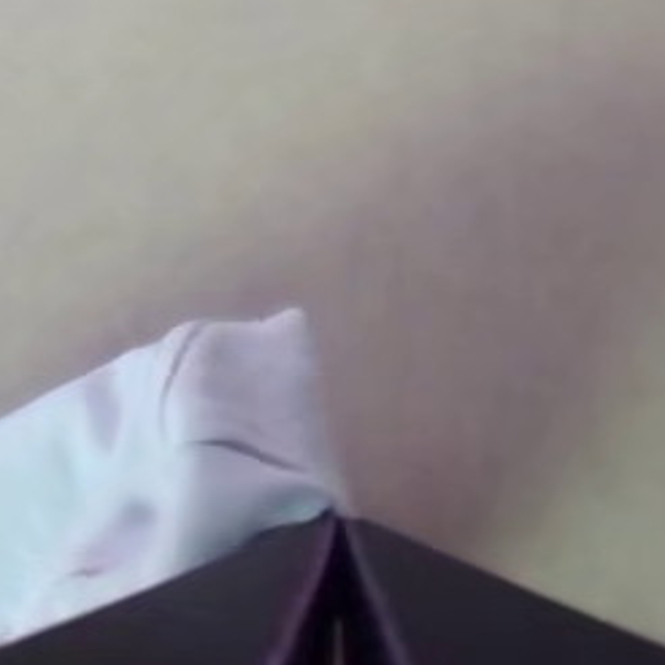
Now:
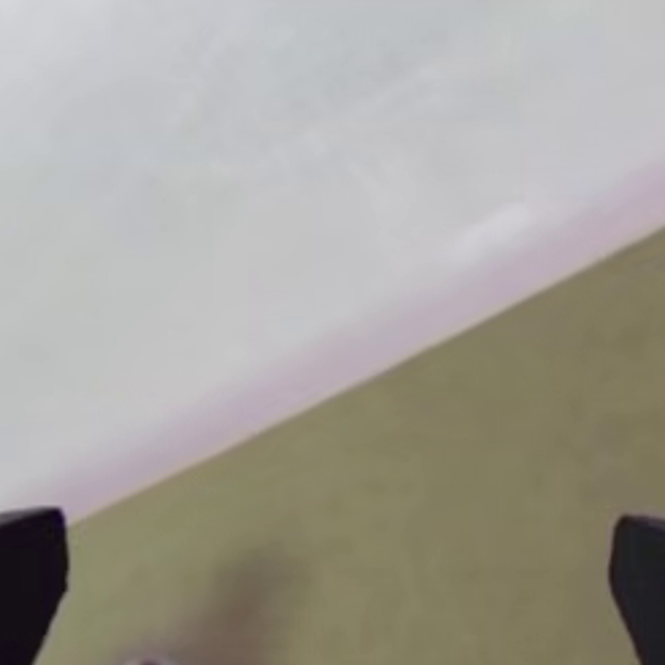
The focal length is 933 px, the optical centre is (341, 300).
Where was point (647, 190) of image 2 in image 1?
out of view
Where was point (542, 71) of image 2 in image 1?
out of view
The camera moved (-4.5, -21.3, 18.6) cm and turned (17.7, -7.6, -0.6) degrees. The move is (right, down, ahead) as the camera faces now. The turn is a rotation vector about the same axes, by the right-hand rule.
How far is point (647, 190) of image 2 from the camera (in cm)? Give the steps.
In image 1: out of view, so can't triangulate
Depth by eye ≈ 25.6 cm
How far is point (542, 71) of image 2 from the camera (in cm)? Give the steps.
In image 1: out of view, so can't triangulate
Depth by eye ≈ 24.1 cm
